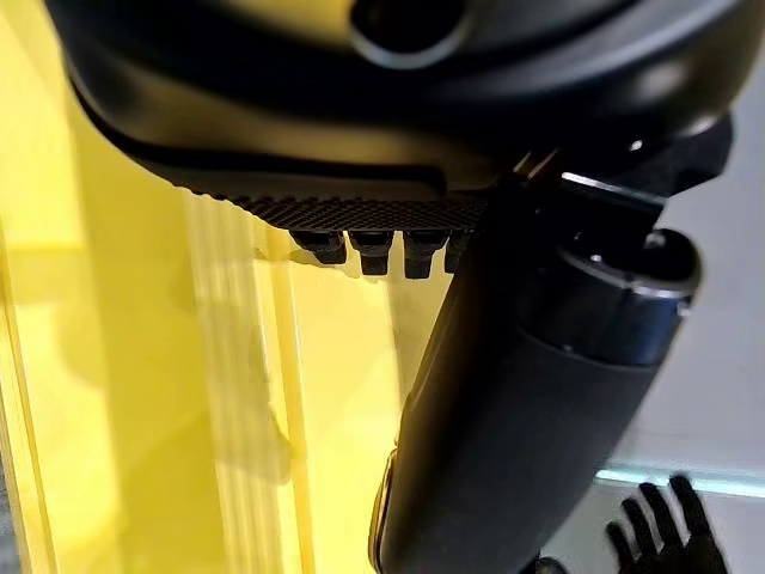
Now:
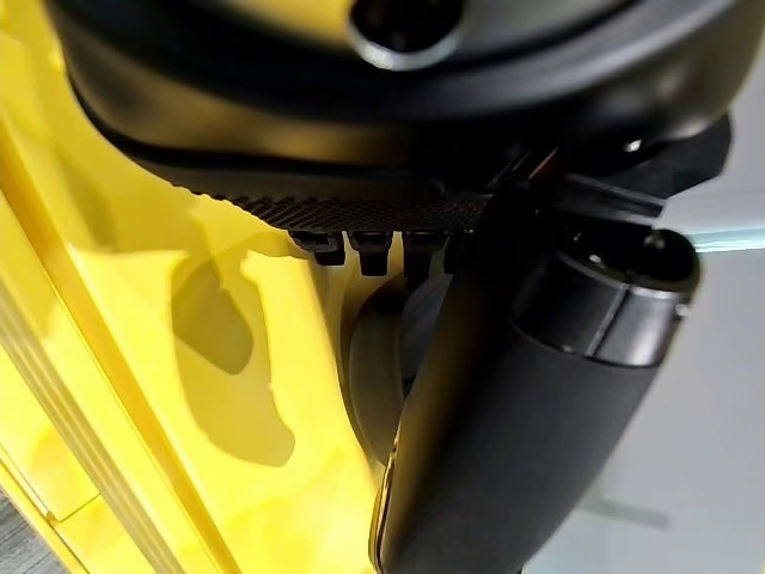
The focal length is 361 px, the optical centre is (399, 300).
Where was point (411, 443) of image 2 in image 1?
on the gripper
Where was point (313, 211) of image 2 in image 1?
on the gripper
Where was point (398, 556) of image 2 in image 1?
on the gripper
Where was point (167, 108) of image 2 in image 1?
on the gripper
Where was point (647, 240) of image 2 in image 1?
on the gripper
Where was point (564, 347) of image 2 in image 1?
on the gripper
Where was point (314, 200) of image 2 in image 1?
on the gripper
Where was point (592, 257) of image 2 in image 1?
on the gripper
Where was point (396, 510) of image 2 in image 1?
on the gripper
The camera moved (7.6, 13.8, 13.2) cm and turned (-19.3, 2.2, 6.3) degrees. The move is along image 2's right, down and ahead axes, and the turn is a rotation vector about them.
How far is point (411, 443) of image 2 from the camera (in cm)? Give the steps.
In image 1: it moves with the camera, so can't triangulate
Estimated depth ≈ 6.0 cm
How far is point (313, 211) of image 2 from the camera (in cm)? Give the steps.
In image 1: it moves with the camera, so can't triangulate
Estimated depth ≈ 7.5 cm
